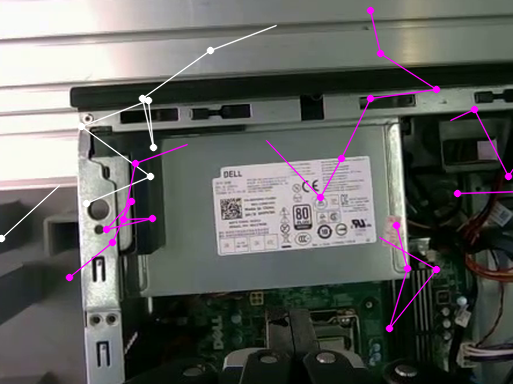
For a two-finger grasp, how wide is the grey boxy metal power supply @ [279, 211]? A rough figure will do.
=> 7 cm.
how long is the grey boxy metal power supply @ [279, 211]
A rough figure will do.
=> 11 cm.
